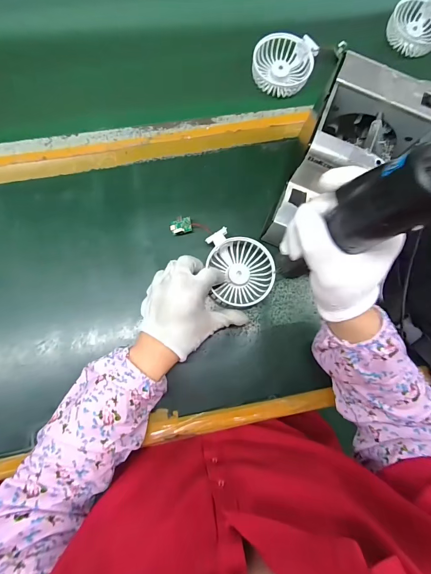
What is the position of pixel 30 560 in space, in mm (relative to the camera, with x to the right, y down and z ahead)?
(-153, 227, 261)

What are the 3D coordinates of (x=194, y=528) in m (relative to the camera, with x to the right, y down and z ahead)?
(-0.017, 0.200, 0.261)

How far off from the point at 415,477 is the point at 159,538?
222mm

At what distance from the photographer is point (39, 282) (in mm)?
424

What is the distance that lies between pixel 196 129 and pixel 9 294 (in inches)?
13.66

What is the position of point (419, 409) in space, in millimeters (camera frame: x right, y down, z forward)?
(201, 121, 311)

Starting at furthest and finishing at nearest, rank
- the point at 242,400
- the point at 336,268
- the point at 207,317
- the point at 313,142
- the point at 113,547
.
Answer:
the point at 242,400 → the point at 207,317 → the point at 313,142 → the point at 113,547 → the point at 336,268

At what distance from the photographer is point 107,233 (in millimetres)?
445

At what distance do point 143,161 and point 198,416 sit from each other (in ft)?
1.18

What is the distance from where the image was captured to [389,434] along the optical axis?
32.1cm

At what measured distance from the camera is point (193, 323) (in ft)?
1.17

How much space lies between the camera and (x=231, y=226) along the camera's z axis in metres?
0.45

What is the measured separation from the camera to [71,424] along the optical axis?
33.8cm

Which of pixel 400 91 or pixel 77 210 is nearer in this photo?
pixel 400 91

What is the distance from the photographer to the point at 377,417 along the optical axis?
326 millimetres

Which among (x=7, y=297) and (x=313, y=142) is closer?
(x=313, y=142)

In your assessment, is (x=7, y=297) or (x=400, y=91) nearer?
(x=400, y=91)

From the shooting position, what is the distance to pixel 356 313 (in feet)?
0.86

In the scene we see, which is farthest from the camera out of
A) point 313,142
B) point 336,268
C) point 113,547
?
point 313,142

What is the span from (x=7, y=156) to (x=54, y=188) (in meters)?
0.08

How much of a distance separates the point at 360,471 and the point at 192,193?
15.06 inches

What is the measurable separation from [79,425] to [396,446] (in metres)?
0.32

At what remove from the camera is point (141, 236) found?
1.453ft
